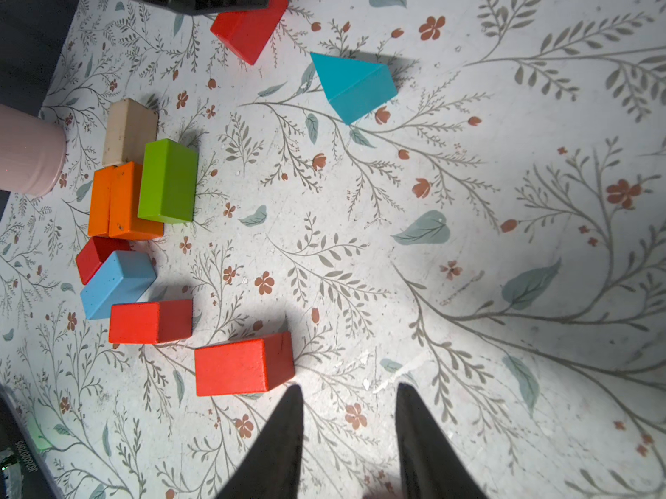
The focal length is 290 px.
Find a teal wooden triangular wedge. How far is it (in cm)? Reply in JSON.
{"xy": [358, 84], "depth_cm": 17.3}
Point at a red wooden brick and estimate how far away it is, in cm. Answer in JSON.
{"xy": [251, 365], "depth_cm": 17.5}
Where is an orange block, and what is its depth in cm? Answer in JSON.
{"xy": [103, 176], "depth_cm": 26.2}
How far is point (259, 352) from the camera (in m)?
0.17
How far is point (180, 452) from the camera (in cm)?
22.5
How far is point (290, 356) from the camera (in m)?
0.20
